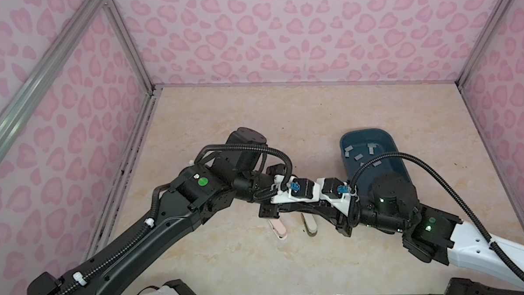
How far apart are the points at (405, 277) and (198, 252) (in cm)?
52.5
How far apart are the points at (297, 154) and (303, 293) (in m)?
0.394
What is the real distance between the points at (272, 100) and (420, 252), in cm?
75.2
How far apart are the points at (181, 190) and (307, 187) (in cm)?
20.2
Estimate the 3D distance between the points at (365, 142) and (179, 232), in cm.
71.9
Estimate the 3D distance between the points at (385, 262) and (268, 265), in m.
0.297
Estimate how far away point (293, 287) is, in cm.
80.1
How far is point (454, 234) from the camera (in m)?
0.540
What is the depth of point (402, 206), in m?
0.556
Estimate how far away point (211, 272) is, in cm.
82.3
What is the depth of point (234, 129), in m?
1.105
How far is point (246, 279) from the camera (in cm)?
81.1
